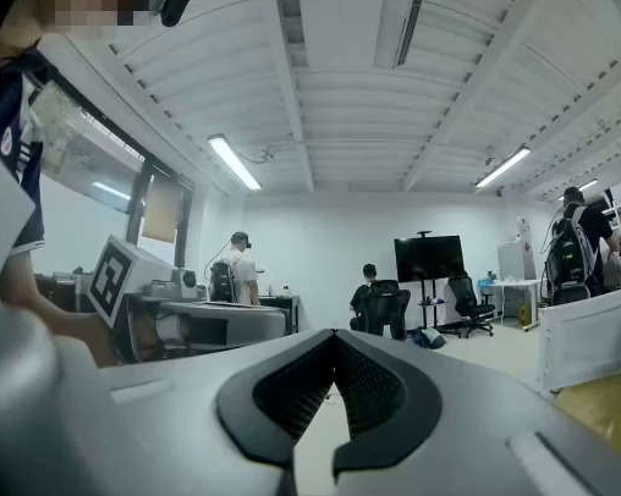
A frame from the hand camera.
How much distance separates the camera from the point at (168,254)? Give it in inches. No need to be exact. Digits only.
98
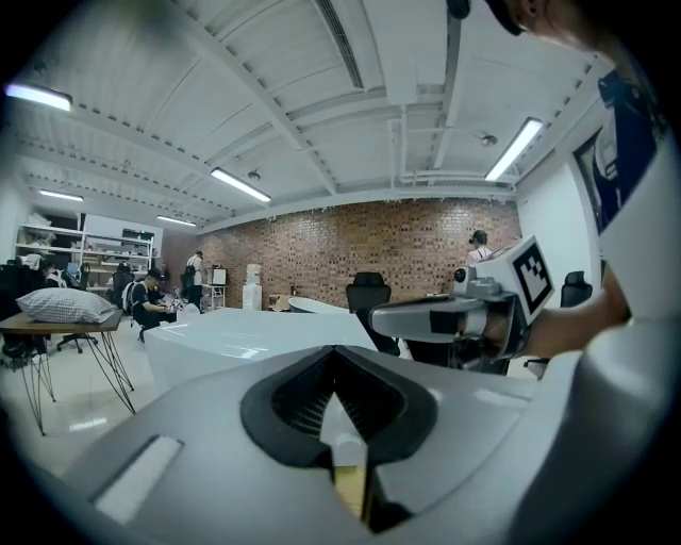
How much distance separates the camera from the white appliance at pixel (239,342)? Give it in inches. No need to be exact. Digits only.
10
